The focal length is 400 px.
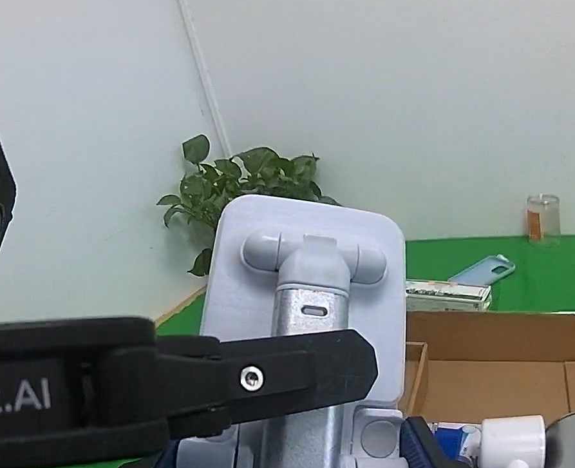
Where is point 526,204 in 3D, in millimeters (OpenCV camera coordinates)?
(576, -99, 849)

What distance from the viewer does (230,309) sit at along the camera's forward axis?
12.2 centimetres

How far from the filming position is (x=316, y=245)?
0.124 meters

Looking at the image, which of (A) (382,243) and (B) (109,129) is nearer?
(A) (382,243)

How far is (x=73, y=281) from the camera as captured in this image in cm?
76.0

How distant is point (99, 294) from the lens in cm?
81.2

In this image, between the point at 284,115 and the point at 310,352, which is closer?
the point at 310,352

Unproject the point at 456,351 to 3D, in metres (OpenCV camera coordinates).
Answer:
(0.226, 0.147, 0.478)

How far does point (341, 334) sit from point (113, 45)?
1.030 metres

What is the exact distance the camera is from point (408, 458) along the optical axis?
9.3 centimetres

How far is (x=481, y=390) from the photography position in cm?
41.1

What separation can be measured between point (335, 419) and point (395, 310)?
0.044 metres

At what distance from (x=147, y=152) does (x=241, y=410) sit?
976 mm

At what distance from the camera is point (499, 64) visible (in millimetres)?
780

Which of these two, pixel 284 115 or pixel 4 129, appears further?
pixel 284 115

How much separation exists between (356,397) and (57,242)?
0.814 metres

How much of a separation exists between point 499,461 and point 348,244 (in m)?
0.250

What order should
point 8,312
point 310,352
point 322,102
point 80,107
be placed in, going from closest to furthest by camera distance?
point 310,352 < point 8,312 < point 80,107 < point 322,102

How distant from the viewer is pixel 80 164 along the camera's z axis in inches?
31.30

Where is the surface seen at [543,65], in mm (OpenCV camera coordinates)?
(574, -428, 726)

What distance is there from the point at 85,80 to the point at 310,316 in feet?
3.060

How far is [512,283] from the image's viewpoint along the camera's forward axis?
2.157 ft

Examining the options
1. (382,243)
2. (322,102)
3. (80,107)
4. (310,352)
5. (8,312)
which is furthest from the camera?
(322,102)
